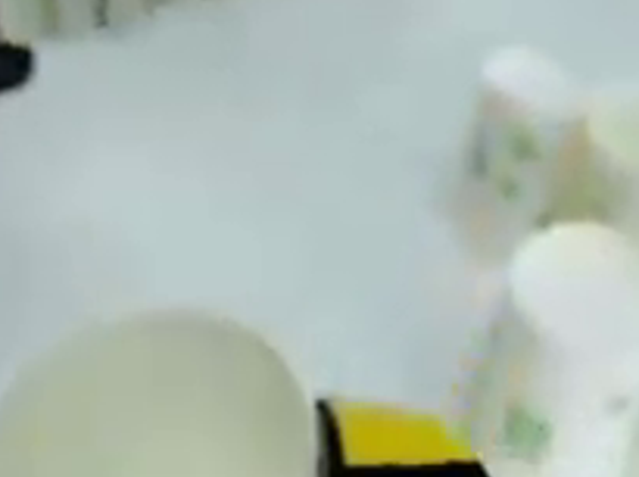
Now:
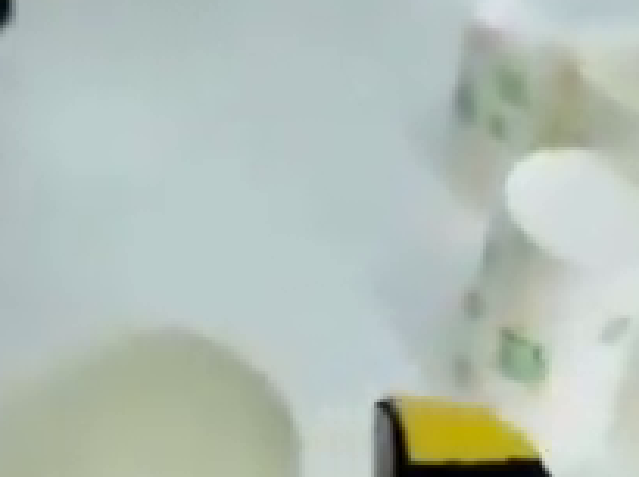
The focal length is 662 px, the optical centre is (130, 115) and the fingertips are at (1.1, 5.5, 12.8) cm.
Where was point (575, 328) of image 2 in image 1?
[576, 410]
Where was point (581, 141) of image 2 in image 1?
[591, 210]
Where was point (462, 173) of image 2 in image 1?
[473, 225]
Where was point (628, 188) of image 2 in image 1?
[635, 261]
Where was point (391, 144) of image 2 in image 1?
[402, 200]
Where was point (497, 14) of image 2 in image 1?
[509, 69]
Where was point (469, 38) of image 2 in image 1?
[481, 100]
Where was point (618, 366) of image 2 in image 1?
[623, 436]
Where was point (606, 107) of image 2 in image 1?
[617, 170]
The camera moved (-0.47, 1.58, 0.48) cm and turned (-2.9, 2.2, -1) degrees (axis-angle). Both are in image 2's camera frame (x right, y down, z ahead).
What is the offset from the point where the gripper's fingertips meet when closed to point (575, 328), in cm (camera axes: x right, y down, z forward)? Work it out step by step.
Same point in image 1: (576, 410)
Lens distortion: too large to triangulate
Depth ≈ 13.6 cm
Right of the camera ≈ 11.4 cm
Down from the camera ≈ 5.5 cm
From the fingertips = (right, down, depth) − fingertips = (11.4, 5.5, 13.6) − (1.1, 5.5, 12.8) = (10.3, 0.0, 0.8) cm
Between the fingers? no
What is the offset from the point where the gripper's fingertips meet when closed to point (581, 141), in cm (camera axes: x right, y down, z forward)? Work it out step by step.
Same point in image 1: (591, 210)
Lens distortion: too large to triangulate
Depth ≈ 21.1 cm
Right of the camera ≈ 17.3 cm
Down from the camera ≈ 1.0 cm
From the fingertips = (right, down, depth) − fingertips = (17.3, 1.0, 21.1) − (1.1, 5.5, 12.8) = (16.2, -4.5, 8.3) cm
Between the fingers? no
